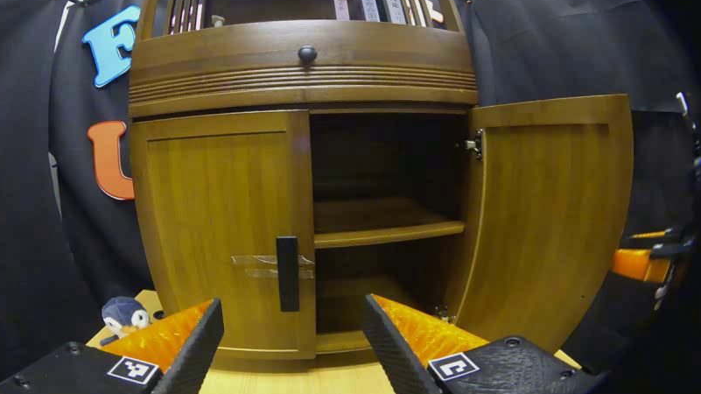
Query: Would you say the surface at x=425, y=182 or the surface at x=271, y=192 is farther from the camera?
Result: the surface at x=425, y=182
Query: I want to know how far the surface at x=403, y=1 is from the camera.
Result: 20.6 in
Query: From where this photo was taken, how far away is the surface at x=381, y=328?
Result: 4.8 in
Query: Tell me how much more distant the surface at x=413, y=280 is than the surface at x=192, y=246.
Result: 13.5 in
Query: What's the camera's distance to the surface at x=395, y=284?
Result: 29.3 in
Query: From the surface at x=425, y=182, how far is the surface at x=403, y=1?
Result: 20.0 in
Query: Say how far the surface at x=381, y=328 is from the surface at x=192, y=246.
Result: 13.4 in
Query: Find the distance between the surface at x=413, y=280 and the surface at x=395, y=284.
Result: 2.6 in
